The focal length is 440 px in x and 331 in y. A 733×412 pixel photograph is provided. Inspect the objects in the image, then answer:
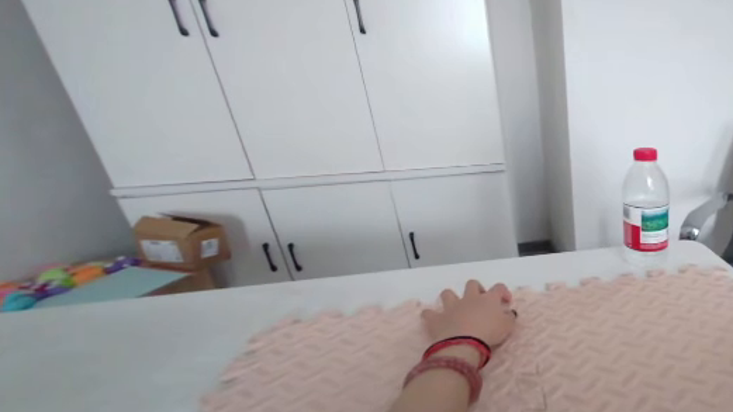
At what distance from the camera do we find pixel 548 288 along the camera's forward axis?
56.0 centimetres

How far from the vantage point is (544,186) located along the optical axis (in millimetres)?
1835

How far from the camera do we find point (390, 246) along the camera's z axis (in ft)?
5.362

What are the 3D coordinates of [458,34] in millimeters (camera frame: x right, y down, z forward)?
(219, -614, 1164)

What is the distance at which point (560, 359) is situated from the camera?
424 millimetres

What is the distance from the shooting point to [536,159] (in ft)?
5.923

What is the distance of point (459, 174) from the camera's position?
141.4cm

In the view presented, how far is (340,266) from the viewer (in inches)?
68.07

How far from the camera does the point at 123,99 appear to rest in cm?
153.3

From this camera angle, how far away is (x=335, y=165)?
1487mm

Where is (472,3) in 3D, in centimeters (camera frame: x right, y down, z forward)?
(24.4, -70.9, 111.0)
